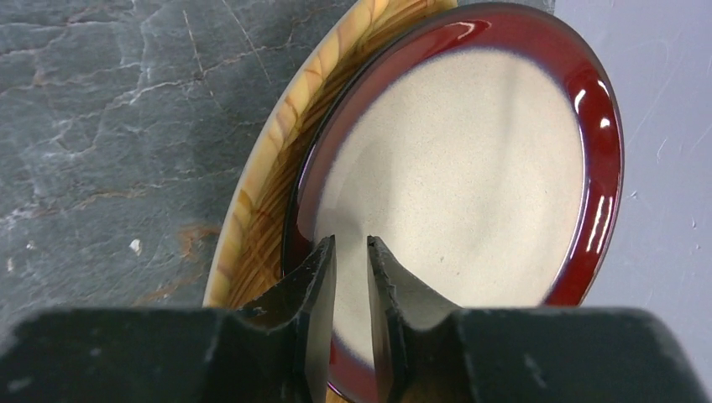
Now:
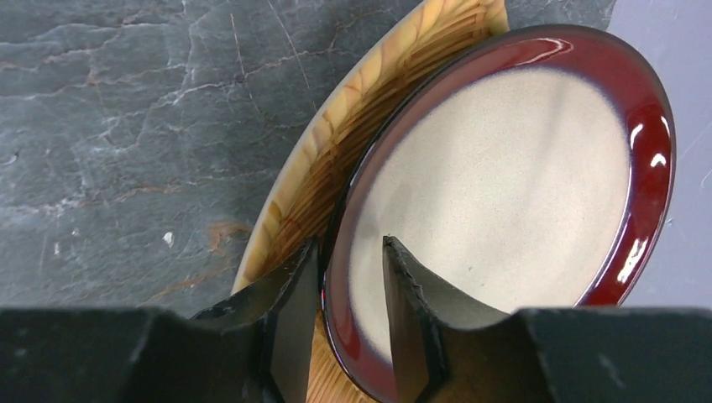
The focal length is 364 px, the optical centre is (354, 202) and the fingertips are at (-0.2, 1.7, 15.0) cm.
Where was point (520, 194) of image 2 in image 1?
[478, 176]
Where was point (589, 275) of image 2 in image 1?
[563, 248]
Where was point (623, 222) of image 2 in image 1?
[585, 189]
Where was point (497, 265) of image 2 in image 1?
[469, 251]
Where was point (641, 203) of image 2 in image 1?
[598, 167]
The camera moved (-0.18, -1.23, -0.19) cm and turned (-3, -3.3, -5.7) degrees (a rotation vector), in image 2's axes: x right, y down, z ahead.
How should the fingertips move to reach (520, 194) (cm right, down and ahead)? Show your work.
Match in image 1: (478, 176)
Lens distortion: small
With the camera's turn undone = (478, 176) rotated by (3, 3.3, 5.7) degrees = (505, 170)
Parallax in y = 170 - 194 = -24 px
Pixels from centre = 170 - 202 = -32 px
Depth = (focal length * move down - pixels from centre * move ahead) / parallax = (364 * (-1.23) - (-32) * (-0.19)) / (-24) = (-447.72 - 6.08) / (-24) = -453.8 / (-24) = 18.9 cm
Right of the camera = (x - centre x) * depth / focal length = (520 - 354) * 18.9 / 364 = 8.6 cm
Down from the camera = (y - centre y) * depth / focal length = (194 - 202) * 18.9 / 364 = -0.4 cm
Offset = (right, down, depth) - fingertips = (8.6, -0.4, 18.9) - (-0.2, 1.7, 15.0) = (8.8, -2.1, 3.9) cm
Is that point where the fingertips would close? no
